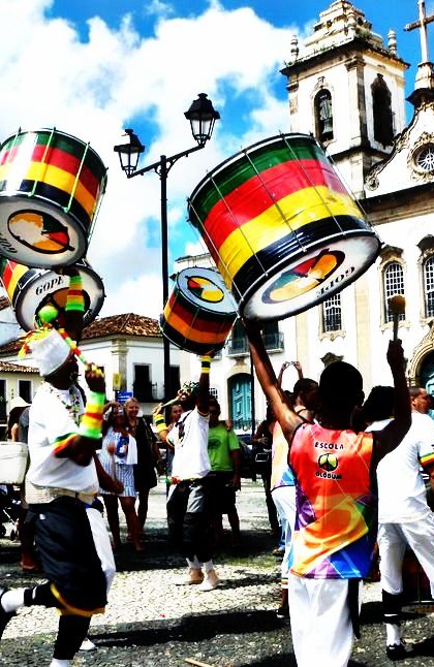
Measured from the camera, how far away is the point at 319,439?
11.6 ft

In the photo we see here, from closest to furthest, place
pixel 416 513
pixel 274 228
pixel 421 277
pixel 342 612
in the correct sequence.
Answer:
pixel 342 612 → pixel 274 228 → pixel 416 513 → pixel 421 277

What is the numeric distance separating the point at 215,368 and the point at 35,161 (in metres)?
32.9

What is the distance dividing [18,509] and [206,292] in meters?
4.69

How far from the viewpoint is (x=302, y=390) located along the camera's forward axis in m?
6.59

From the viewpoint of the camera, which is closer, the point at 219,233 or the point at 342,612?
the point at 342,612

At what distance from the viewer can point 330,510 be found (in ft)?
11.5

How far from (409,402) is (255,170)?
5.39 ft

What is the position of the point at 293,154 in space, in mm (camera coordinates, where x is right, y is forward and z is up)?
(421, 4573, 981)

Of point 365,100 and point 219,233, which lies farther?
point 365,100

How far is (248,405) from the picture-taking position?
120 ft

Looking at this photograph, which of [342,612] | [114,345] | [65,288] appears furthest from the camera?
[114,345]

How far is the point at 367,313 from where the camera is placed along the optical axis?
106 feet

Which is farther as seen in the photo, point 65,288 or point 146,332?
point 146,332

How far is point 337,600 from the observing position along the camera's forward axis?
11.1ft

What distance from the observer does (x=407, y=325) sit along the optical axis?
103 feet

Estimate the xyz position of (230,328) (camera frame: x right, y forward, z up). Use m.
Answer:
(0.13, 7.69, 0.04)

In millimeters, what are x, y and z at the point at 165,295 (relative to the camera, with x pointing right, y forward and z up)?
(-816, 13294, 601)

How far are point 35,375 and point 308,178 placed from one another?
47.0 metres

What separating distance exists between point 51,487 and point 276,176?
2.07m

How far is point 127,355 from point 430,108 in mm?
22708

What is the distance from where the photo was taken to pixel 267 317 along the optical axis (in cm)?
460

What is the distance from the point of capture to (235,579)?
790cm
